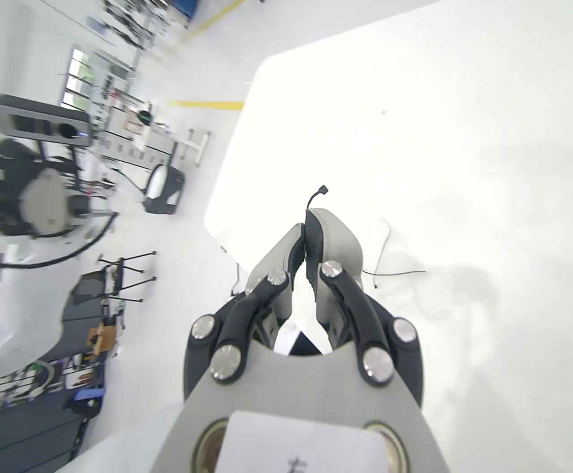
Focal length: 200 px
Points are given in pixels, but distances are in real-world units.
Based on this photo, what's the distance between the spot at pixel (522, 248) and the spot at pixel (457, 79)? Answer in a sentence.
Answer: A string stretched from the spot at pixel (522, 248) to the spot at pixel (457, 79) would measure 0.231 metres.
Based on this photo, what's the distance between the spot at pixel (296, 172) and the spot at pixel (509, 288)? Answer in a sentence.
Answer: A string stretched from the spot at pixel (296, 172) to the spot at pixel (509, 288) would measure 0.382 metres.
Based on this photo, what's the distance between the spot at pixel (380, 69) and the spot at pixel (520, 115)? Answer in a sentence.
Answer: A string stretched from the spot at pixel (380, 69) to the spot at pixel (520, 115) would measure 0.226 metres.
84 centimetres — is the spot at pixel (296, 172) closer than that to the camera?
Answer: yes
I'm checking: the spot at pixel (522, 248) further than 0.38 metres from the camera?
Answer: no
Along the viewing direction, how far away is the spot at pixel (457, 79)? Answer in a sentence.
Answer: The distance from the camera to the spot at pixel (457, 79) is 0.271 metres.
